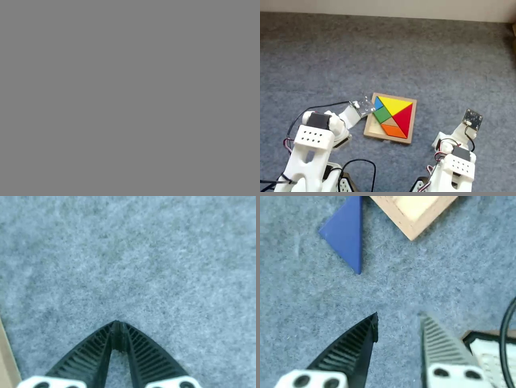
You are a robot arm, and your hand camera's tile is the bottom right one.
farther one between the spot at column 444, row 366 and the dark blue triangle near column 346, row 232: The dark blue triangle near column 346, row 232
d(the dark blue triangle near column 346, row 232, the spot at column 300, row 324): 109 mm
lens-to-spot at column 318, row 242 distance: 156 mm
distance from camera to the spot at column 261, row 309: 185 mm
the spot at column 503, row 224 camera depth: 138 mm
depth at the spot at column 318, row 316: 182 mm
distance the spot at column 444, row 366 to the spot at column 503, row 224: 122 mm
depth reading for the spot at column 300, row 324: 188 mm
